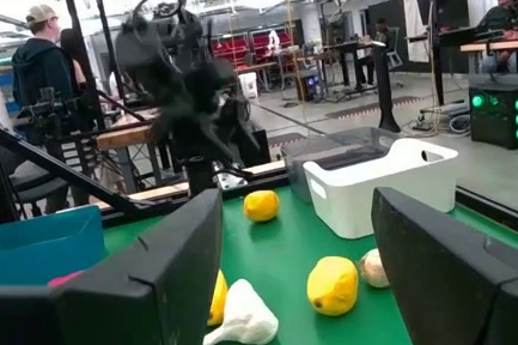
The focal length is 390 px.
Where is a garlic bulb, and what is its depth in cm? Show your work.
Position in the image: (372, 270)
Endpoints: (367, 253), (378, 287)
Apparent size = √((378 - 367)² + (287 - 253)²) = 36 px
Actual size ≈ 3.6 cm
Depth = focal length × actual size / apparent size = 390 × 3.6 / 36 = 39.0 cm
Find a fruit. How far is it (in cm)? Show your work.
Position in the image: (333, 279)
Endpoints: (333, 256), (333, 315)
Apparent size = 315 - 256 = 59 px
Actual size ≈ 5.6 cm
Depth = focal length × actual size / apparent size = 390 × 5.6 / 59 = 37.0 cm
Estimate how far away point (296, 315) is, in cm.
39.8
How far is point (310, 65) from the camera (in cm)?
503.0
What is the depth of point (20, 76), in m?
2.214
